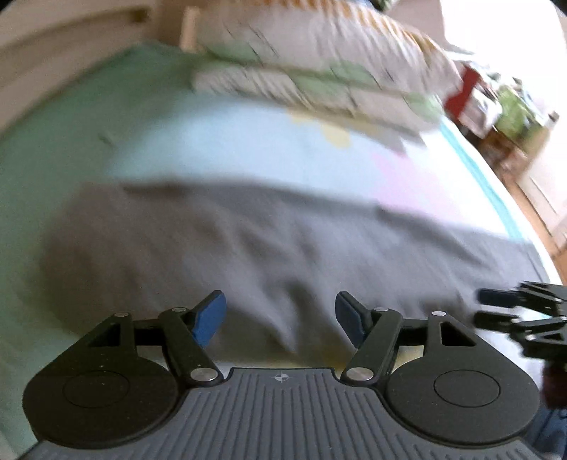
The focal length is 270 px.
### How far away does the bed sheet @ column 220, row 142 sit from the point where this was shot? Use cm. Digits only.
39.0

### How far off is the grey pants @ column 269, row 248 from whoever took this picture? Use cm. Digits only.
28.1

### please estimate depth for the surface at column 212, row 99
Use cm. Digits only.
48.3

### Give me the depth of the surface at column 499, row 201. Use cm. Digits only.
55.5

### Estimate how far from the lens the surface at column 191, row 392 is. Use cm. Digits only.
5.4

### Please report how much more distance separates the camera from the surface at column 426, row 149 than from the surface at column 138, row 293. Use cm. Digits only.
39.0

